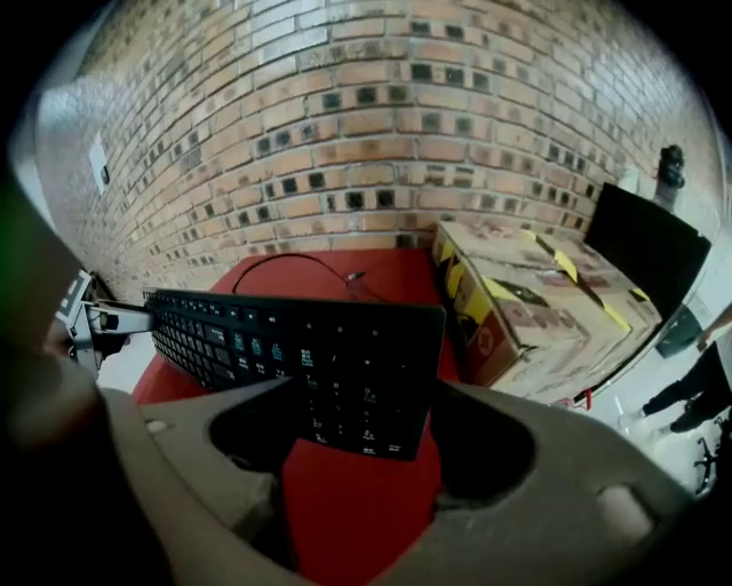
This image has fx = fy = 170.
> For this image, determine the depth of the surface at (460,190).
36.9 cm
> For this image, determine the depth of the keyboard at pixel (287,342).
9.4 cm
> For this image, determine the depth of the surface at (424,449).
14.1 cm
